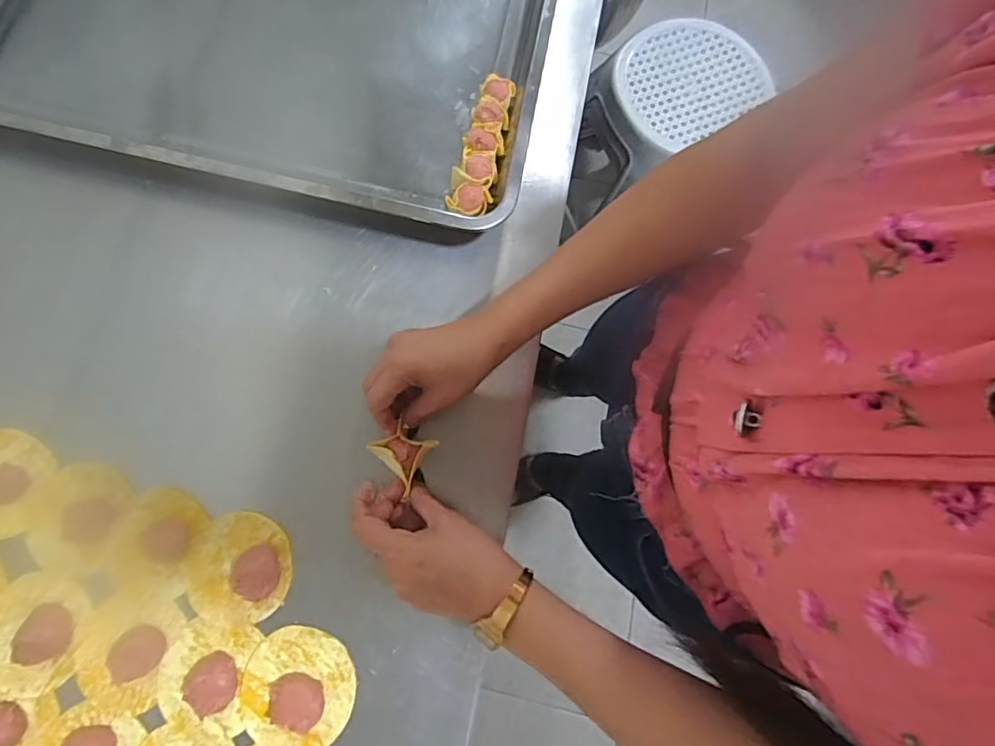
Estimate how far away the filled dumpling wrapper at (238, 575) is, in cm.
42.0
